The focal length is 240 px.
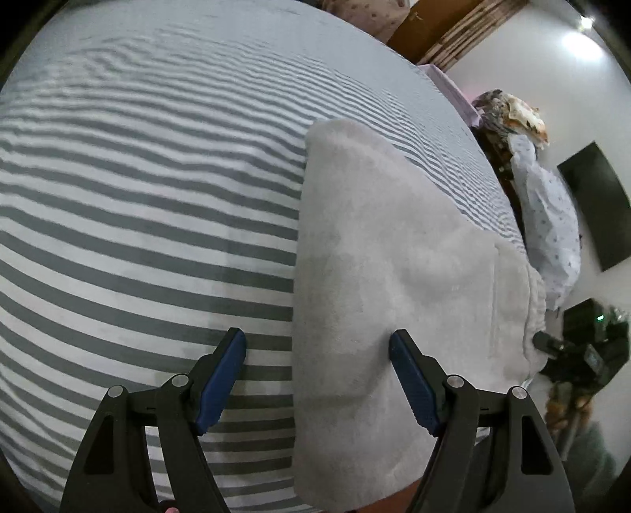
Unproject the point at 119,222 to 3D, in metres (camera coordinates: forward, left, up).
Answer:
(0.095, 0.102, 0.023)

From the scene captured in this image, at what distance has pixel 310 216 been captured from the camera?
14.0cm

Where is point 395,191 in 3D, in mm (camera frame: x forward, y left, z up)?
(156, -55, 52)

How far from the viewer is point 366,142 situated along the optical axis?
6.35 inches

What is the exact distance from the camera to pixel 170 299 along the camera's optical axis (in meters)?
0.11

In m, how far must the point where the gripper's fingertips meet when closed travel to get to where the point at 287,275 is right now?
0.04

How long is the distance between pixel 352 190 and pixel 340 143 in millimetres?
39

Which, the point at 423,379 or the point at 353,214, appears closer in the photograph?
the point at 423,379

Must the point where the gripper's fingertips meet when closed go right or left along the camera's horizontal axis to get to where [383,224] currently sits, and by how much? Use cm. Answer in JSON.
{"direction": "right", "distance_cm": 4.3}

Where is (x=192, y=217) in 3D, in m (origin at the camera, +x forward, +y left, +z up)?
(0.124, 0.070, 0.028)

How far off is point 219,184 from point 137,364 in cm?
11.3

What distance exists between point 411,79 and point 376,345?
2.956 feet

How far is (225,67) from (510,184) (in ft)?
6.34

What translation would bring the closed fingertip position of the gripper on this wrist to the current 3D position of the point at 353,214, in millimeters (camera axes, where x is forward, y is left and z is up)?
(6, -22, 65)

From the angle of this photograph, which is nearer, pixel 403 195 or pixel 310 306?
pixel 310 306

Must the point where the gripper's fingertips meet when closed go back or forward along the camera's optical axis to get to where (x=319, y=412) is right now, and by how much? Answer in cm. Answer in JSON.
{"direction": "back", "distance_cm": 2.5}

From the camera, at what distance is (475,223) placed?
33.5cm

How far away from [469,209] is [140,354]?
1.456 feet

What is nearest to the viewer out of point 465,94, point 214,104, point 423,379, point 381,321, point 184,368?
point 423,379

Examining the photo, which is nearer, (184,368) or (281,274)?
(184,368)

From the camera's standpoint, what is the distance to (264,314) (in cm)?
12.9

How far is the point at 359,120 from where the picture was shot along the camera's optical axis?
0.836 feet

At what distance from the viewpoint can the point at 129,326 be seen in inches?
3.60

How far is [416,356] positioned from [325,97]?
287 mm

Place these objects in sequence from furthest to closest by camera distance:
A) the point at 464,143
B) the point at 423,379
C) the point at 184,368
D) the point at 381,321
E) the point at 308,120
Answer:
the point at 464,143 > the point at 308,120 > the point at 381,321 > the point at 184,368 > the point at 423,379

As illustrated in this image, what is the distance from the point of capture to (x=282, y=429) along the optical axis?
11.0cm

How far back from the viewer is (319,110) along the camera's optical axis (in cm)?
22.2
